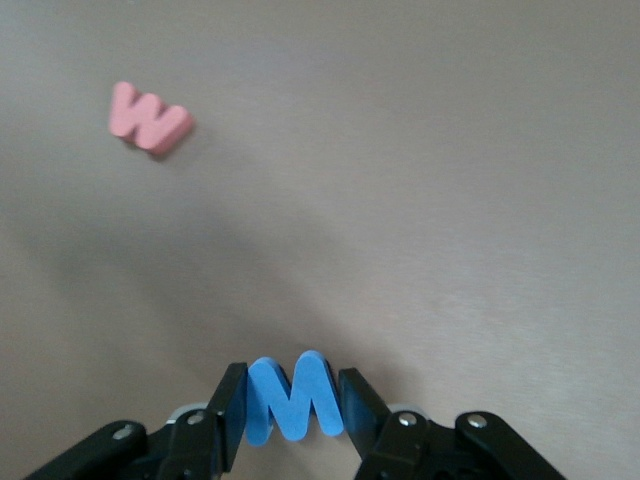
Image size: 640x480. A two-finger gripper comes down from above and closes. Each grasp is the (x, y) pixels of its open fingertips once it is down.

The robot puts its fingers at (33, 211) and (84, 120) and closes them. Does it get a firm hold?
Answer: No

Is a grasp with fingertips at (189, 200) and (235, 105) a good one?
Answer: No

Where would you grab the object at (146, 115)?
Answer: [[124, 168], [172, 81]]

